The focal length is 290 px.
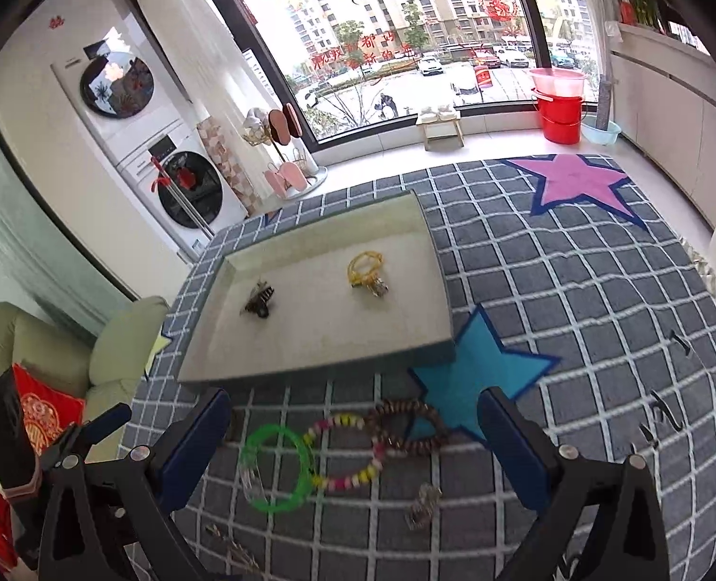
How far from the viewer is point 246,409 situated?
25.3 cm

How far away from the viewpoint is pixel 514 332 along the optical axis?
0.693 ft

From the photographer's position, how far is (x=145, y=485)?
0.147 feet

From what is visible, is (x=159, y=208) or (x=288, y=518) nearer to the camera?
(x=288, y=518)

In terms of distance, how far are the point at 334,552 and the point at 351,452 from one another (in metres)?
0.082

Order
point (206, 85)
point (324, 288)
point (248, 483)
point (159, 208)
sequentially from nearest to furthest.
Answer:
point (248, 483) < point (324, 288) < point (159, 208) < point (206, 85)

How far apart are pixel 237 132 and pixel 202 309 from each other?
176.6 cm

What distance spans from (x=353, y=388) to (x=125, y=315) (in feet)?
2.536

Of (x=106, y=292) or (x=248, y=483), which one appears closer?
(x=248, y=483)

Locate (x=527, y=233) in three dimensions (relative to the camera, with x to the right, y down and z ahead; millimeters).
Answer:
(178, -62, 266)

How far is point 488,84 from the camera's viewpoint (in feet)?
4.633

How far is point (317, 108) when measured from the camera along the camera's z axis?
1763mm

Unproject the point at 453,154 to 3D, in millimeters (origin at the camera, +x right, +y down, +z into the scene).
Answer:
(564, -808, 1531)

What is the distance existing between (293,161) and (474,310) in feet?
6.133

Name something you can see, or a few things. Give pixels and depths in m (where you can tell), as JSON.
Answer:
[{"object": "yellow bracelet", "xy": [366, 266]}, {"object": "shallow cream tray", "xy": [314, 368], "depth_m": 0.220}, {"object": "pink-and-yellow bead bracelet", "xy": [349, 451]}, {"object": "black hair clip", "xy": [261, 304], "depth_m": 0.320}, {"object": "green ring", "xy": [278, 468]}, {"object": "brown bead bracelet", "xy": [409, 425]}]

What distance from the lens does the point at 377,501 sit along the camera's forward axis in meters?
0.164

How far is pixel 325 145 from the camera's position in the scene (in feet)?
6.328

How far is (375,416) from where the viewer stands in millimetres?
203
